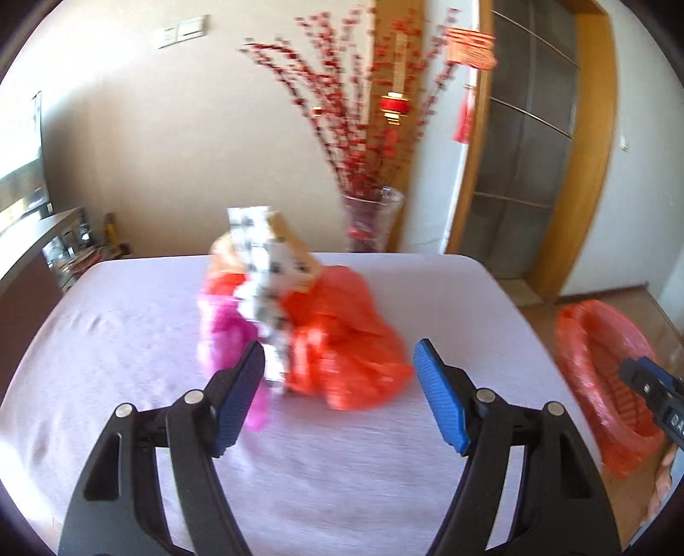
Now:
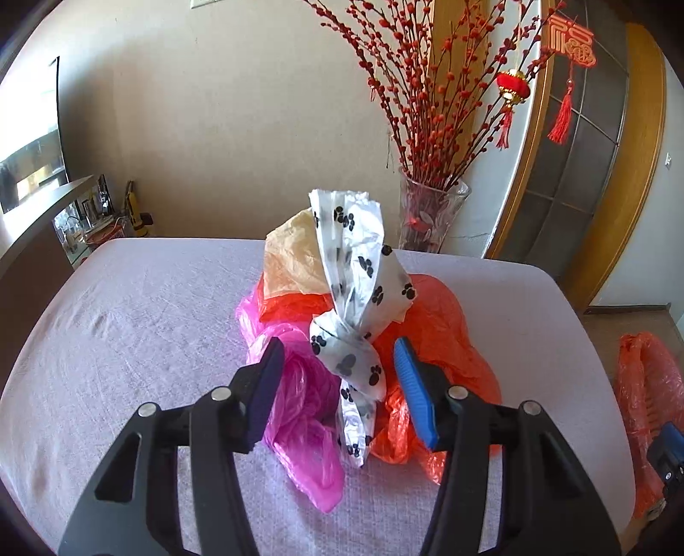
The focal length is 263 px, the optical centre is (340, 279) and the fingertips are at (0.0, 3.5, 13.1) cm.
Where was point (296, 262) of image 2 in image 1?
[230, 256]
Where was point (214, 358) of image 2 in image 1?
[185, 336]
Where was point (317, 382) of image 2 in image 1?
[251, 337]
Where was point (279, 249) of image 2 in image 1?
[220, 250]
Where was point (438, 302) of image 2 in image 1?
[348, 284]
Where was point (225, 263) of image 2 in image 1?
[192, 272]
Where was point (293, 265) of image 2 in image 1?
[228, 258]
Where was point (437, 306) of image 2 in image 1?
[347, 286]
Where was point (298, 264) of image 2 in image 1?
[231, 257]
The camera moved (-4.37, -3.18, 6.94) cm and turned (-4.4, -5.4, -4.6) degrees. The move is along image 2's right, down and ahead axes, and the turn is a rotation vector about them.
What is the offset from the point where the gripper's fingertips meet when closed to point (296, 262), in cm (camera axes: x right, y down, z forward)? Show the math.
Match in image 1: (230, 256)
Lens distortion: too large to triangulate
Depth ≈ 13.8 cm
Right of the camera = (x − centre x) × depth / focal length = (296 − 340) × 13.8 / 263 = -2.3 cm
Down from the camera = (y − centre y) × depth / focal length = (262 − 279) × 13.8 / 263 = -0.9 cm
Offset = (right, down, depth) − fingertips = (-2.3, -0.9, 13.8) − (0.0, 3.5, 13.1) = (-2.3, -4.4, 0.7) cm
If I closed now, would that point be between the fingertips? no
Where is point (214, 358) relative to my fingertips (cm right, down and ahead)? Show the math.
Match in image 1: (185, 336)
Lens distortion: large, but it has little effect on this depth
Without the rotation = (185, 336) rotated by (4.4, 5.4, 4.6) degrees = (215, 302)
Parallax in y = 302 − 358 = -56 px
Pixels from centre = 302 − 279 = 23 px
Depth = (focal length × move down − pixels from centre × move ahead) / parallax = (263 × (-3.18) − 23 × 6.94) / (-56) = (-836.34 − 159.62) / (-56) = -995.96 / (-56) = 17.8 cm
Right of the camera ≈ -9.6 cm
Down from the camera ≈ 6.0 cm
Offset = (right, down, depth) − fingertips = (-9.6, 6.0, 17.8) − (0.0, 3.5, 13.1) = (-9.6, 2.5, 4.7) cm
If I closed now, would that point be between the fingertips? no
